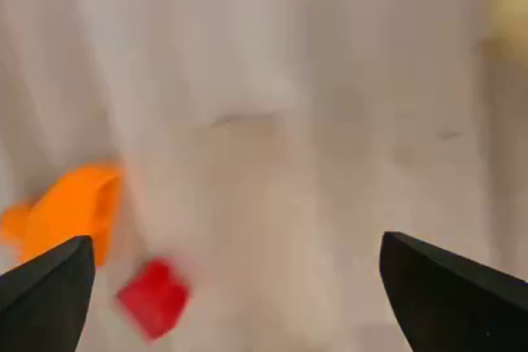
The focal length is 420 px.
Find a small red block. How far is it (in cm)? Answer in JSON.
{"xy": [153, 297], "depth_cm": 21.9}
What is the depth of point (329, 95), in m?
0.202
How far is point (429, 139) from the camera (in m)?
0.197
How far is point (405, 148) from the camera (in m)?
0.200
